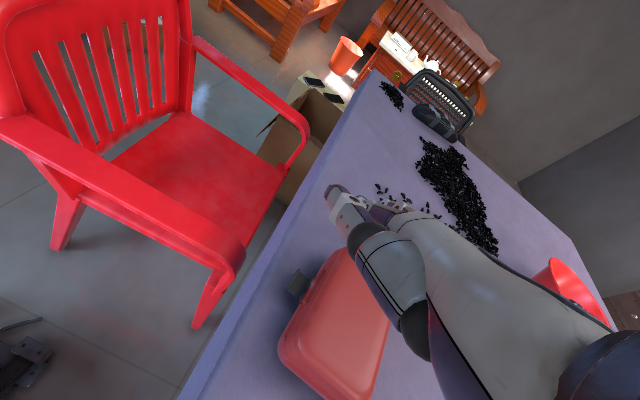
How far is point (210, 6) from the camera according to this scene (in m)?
2.208

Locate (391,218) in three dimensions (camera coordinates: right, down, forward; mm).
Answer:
(38, 10, 144)

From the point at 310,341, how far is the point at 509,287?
31.8 cm

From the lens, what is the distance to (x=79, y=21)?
0.528 metres

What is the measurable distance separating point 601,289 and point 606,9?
121.65 inches

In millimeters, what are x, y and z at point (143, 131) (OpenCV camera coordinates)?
(-851, -330, 1293)

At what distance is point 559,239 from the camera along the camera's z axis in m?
1.465

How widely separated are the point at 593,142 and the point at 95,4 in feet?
18.009

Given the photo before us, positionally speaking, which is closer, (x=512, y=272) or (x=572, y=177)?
(x=512, y=272)

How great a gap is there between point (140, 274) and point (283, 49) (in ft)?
6.632

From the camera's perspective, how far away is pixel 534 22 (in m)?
3.254

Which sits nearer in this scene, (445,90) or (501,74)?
(445,90)

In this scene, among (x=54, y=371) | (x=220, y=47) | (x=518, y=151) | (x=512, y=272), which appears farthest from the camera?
(x=518, y=151)

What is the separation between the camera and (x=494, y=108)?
13.011 ft

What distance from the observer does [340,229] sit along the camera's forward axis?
0.144m

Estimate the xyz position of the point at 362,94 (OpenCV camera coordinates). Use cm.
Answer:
(16.8, -41.7, 106.0)

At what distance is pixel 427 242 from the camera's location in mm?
105

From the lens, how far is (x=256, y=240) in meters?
1.309

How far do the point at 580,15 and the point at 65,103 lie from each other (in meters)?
4.773

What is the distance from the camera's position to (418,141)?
3.654 feet

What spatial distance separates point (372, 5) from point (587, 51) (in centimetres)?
270.8

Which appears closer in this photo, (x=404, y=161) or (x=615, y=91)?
(x=404, y=161)

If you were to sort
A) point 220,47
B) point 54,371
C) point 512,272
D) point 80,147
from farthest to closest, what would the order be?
point 220,47 > point 54,371 > point 80,147 > point 512,272
